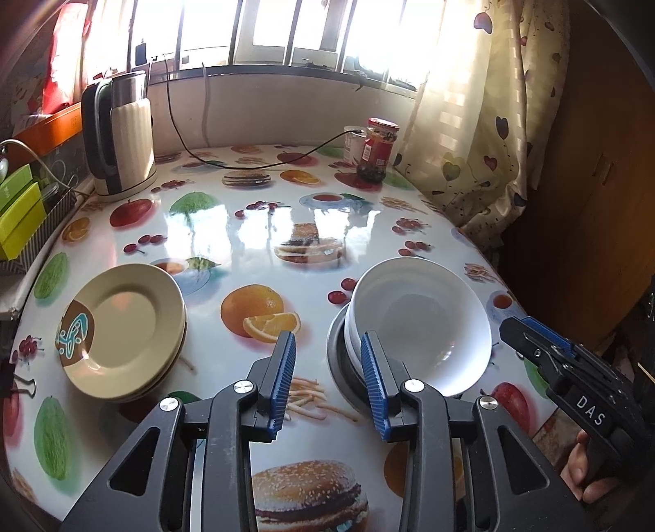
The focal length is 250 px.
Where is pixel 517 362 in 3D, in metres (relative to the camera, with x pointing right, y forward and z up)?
(0.250, 0.242, -0.115)

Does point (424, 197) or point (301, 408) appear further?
point (424, 197)

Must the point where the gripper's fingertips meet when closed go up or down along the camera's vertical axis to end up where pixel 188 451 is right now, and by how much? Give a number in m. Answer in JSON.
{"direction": "down", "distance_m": 0.023}

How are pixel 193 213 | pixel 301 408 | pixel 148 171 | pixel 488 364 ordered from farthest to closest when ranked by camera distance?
pixel 148 171, pixel 193 213, pixel 488 364, pixel 301 408

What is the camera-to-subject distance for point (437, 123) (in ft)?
1.71

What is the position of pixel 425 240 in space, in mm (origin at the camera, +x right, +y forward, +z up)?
(165, 388, 56)

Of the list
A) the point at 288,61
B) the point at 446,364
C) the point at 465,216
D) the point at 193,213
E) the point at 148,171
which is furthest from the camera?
the point at 465,216

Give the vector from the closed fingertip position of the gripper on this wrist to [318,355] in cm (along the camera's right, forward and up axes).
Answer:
(-0.7, 9.3, -4.0)

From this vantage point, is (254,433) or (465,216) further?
(465,216)

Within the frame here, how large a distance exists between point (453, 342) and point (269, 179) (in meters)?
0.42

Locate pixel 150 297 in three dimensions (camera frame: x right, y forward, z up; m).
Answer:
(-0.172, 0.202, -0.022)

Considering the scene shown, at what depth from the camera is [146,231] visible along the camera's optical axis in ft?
0.97

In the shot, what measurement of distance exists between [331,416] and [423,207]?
0.43 m

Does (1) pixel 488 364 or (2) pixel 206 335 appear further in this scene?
(1) pixel 488 364

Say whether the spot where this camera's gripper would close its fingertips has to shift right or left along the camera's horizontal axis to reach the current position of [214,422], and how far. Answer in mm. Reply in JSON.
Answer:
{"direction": "left", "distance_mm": 32}

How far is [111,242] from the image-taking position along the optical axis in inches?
10.51

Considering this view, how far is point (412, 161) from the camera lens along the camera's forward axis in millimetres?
616

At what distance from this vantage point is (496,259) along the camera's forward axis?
777 mm

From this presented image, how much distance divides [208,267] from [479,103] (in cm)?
68.8

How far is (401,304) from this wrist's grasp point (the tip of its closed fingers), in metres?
0.08

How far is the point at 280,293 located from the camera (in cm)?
26.6

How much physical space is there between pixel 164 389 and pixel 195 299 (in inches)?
3.99

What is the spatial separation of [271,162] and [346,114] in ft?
0.90

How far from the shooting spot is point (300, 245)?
32.7 cm

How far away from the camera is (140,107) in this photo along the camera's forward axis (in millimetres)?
276

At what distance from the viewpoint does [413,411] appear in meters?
0.07

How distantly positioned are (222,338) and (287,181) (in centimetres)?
33.5
